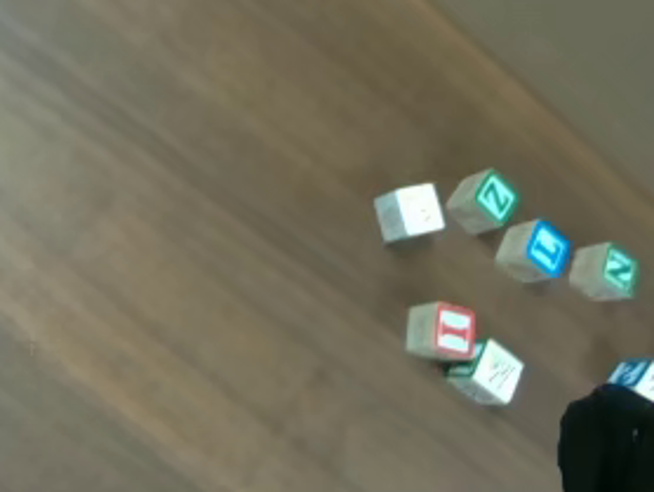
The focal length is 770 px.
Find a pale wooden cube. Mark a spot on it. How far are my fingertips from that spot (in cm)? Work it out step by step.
Where the fingertips would meet: pixel (209, 427), depth ≈ 9.5 cm
Pale wooden cube: pixel (408, 210), depth ≈ 49.5 cm
Forward = object depth - fingertip depth = 49.5 - 9.5 = 40.0 cm
Right of the fingertips ≈ 12.5 cm
Down from the fingertips ≈ 0.1 cm
Total distance = √(forward² + right² + down²) = √(40.0² + 12.5² + 0.1²) = 41.9 cm
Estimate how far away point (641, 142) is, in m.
0.581
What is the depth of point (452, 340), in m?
0.475
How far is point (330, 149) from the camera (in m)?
0.521
